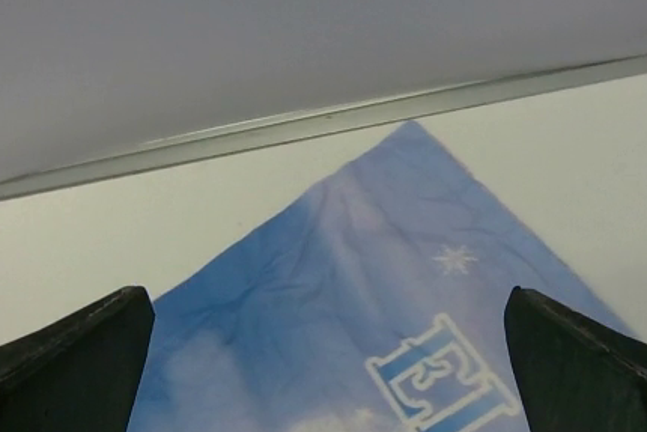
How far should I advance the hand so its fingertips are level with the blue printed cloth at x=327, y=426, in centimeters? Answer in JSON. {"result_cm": 10}
